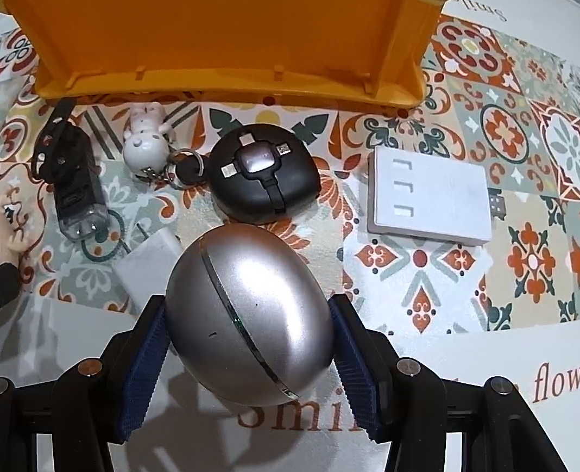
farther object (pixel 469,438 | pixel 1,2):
Pixel 1,2.
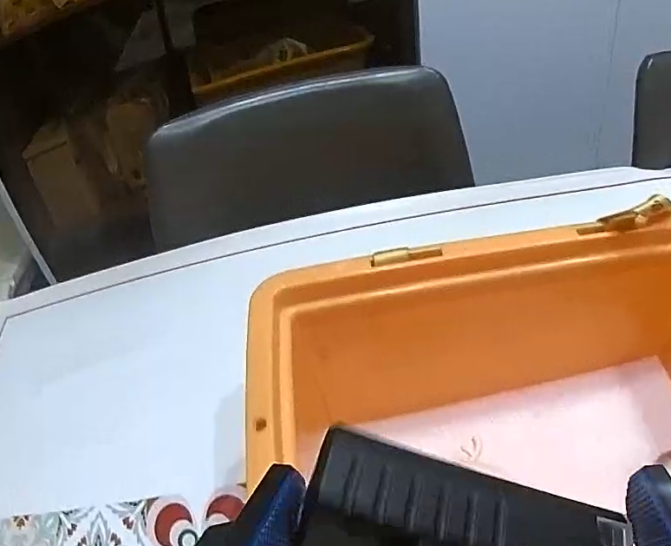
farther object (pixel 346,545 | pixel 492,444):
Pixel 492,444.
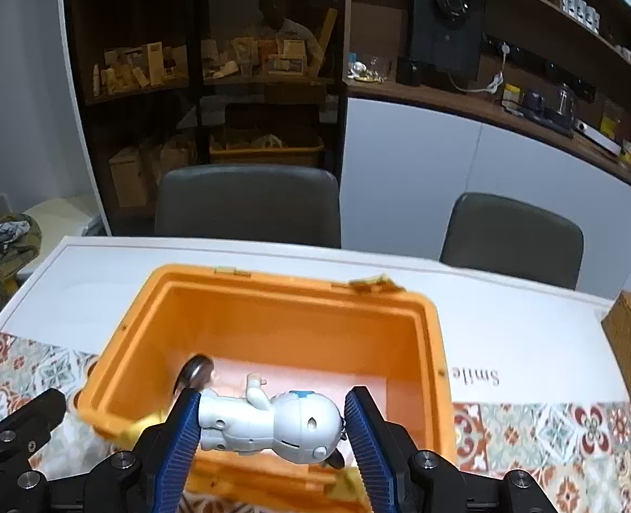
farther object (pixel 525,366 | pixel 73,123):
Pixel 73,123.
